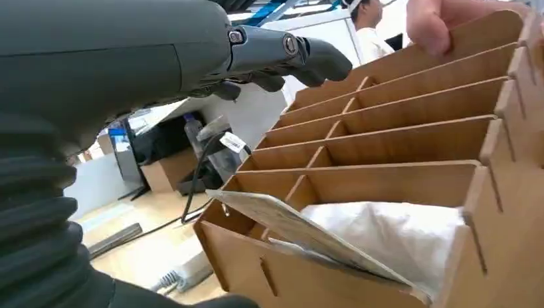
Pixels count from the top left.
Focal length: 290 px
(1) Compute the depth of pixel (370, 271) in camera coordinates. Round it. Tell me briefly.
Solution: From the lens, pixel (370, 271) is about 0.09 m away.
(2) Distance from pixel (383, 198) to pixel (459, 47)? Round it. Tell me briefly.
Solution: The straight-line distance between pixel (459, 47) and pixel (383, 198) is 0.10 m.
(3) What distance is pixel (302, 279) from the camera at? Round it. Tell me briefly.
Solution: From the viewpoint of this photo, pixel (302, 279) is 0.12 m away.
(4) camera distance: pixel (417, 27) less than pixel (424, 277)?
Solution: no
(5) Tell me whether pixel (459, 47) is closer to the camera than pixel (96, 259).
Solution: yes
(6) How far is pixel (383, 198) from me, looking through this camera? Round it. Tell me briefly.
Solution: The distance between the lens and pixel (383, 198) is 0.13 m.
